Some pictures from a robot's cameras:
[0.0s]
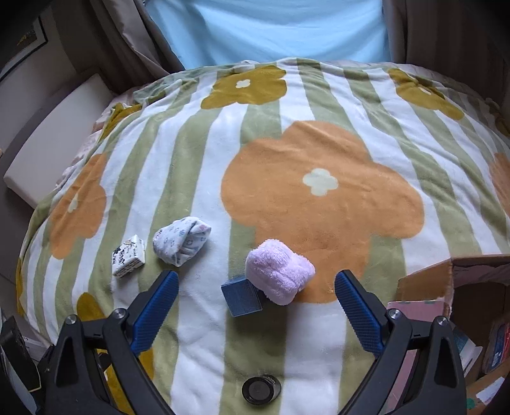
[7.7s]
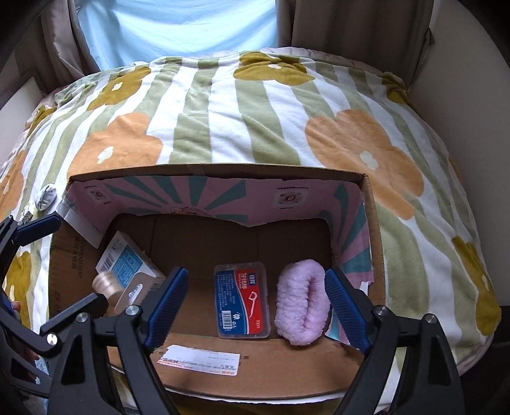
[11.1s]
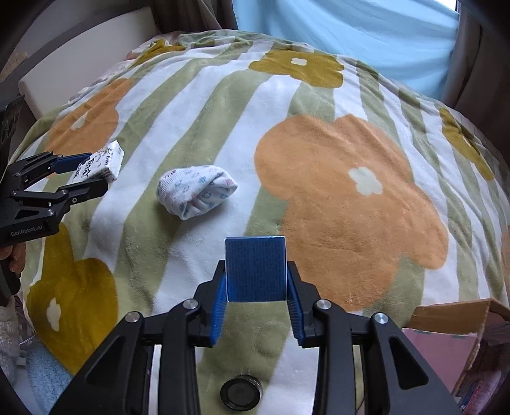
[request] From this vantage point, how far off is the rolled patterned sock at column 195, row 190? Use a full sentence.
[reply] In this image, the depth of the rolled patterned sock at column 195, row 190 is roughly 168 millimeters.
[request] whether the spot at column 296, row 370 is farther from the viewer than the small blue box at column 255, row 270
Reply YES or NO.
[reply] YES
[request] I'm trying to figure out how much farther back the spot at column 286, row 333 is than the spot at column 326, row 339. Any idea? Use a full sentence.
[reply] How much farther the spot at column 286, row 333 is than the spot at column 326, row 339 from the camera: 107 millimeters.
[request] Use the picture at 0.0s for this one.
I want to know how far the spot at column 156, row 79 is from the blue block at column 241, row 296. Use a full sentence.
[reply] From the spot at column 156, row 79 to the blue block at column 241, row 296 it is 995 millimeters.
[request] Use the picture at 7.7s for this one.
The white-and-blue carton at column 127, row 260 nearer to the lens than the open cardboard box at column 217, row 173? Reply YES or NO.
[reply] NO
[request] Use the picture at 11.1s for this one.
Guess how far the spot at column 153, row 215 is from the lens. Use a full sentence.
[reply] Measured from the camera, the spot at column 153, row 215 is 198 millimeters away.
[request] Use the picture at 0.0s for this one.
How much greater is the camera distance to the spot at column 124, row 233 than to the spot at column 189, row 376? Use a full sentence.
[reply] From the camera, the spot at column 124, row 233 is more distant than the spot at column 189, row 376 by 113 millimeters.
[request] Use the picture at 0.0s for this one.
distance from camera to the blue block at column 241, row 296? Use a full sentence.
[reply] Measured from the camera, the blue block at column 241, row 296 is 187 millimeters away.
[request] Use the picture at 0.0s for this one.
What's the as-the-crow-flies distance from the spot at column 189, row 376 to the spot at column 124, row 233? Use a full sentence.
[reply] Going straight from the spot at column 189, row 376 to the spot at column 124, row 233 covers 254 millimeters.
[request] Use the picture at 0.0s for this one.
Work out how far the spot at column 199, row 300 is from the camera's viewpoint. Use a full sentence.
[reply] The z-distance from the camera to the spot at column 199, row 300 is 222 millimeters.
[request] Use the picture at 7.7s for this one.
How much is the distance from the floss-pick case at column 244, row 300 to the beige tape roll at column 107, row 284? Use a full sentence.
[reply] distance from the floss-pick case at column 244, row 300 to the beige tape roll at column 107, row 284 is roughly 153 millimeters
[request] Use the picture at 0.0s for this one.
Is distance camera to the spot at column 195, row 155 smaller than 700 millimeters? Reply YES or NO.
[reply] YES
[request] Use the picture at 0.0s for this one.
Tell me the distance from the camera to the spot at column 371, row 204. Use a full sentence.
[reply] The distance between the lens and the spot at column 371, row 204 is 208 millimeters.
